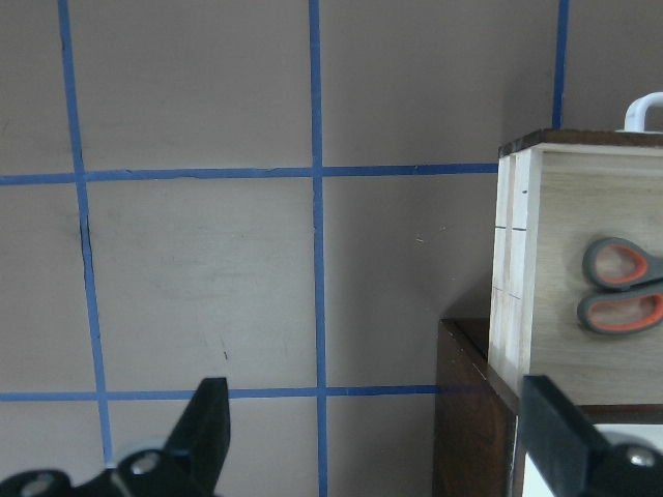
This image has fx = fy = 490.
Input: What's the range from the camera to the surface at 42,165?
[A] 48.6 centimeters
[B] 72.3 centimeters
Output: A
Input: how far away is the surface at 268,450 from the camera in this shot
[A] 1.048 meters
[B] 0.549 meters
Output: B
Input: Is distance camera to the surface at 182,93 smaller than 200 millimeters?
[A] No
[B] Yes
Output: A
